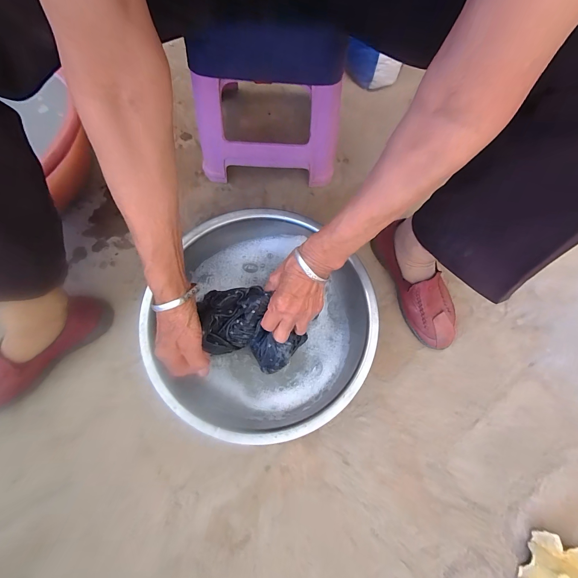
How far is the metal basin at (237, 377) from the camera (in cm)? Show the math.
Edge pixels: (139, 327), (378, 327)
Actual span ≈ 39.6 cm
Span in pixels = 378 - 139 = 239 px
Focal length ≈ 290 px
Distance = focal length × actual span / span in pixels = 290 × 39.6 / 239 = 48.1 cm
